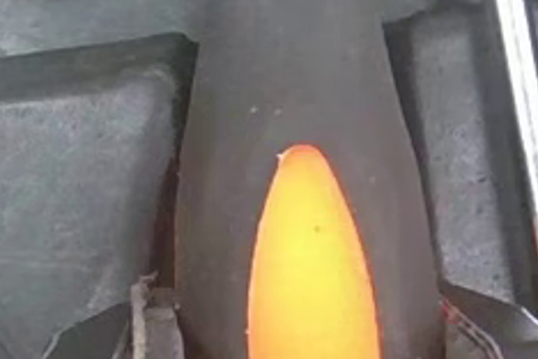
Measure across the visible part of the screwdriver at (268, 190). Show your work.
True size ≈ 2.5 cm
Opposite edges: (178, 195), (419, 182)
Apparent size = √((419 − 178)² + (195 − 182)²) = 241 px
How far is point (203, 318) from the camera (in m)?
0.08
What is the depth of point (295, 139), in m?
0.09
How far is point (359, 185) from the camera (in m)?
0.09
